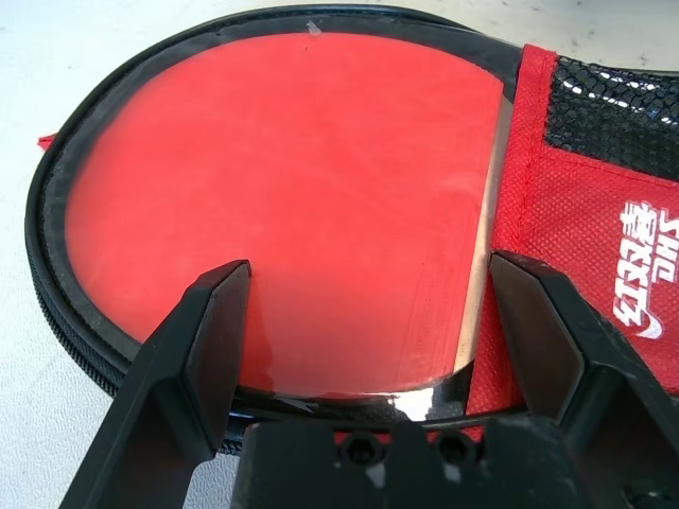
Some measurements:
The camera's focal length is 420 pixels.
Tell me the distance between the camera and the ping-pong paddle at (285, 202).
14.2 cm
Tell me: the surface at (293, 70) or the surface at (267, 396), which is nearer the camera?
the surface at (267, 396)
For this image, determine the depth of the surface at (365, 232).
13.4 cm
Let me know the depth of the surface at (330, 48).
18.1 cm
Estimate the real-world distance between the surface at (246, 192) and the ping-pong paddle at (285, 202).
1.5 cm
